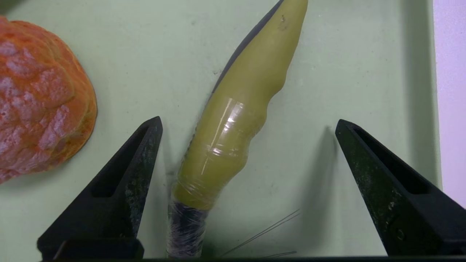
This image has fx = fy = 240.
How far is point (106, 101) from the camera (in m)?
0.128
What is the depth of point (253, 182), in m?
0.133
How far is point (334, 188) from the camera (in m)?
0.135
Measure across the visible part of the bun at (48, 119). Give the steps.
Actual size ≈ 6.7 cm
Endpoints: (48, 31), (48, 170)
Apparent size = 170 - 31 = 139 px
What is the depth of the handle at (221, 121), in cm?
10.9
